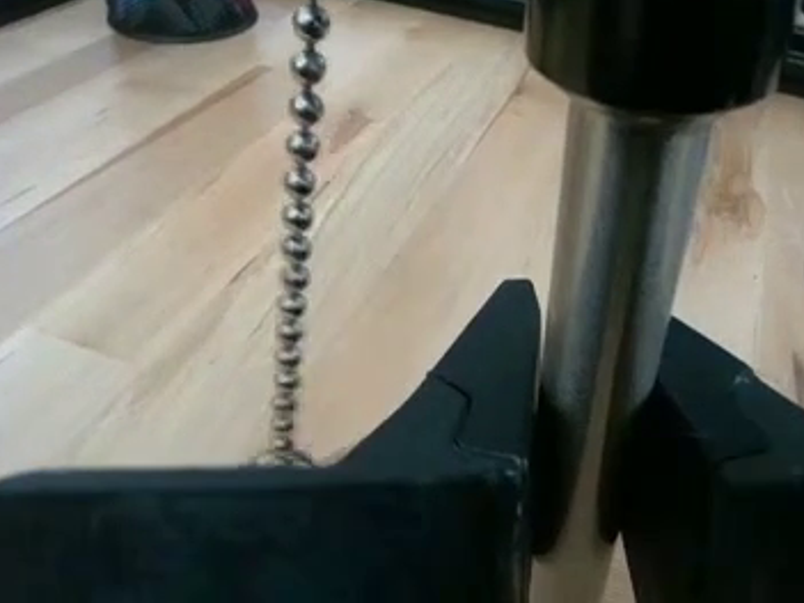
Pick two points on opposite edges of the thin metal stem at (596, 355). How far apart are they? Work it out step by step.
Actual size ≈ 1.2 cm
Opposite edges: (541, 348), (659, 365)
Size in pixels = √((659 − 541)² + (365 − 348)²) = 119 px
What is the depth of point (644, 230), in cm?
6.5
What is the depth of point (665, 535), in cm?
6.9
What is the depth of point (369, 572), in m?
0.036
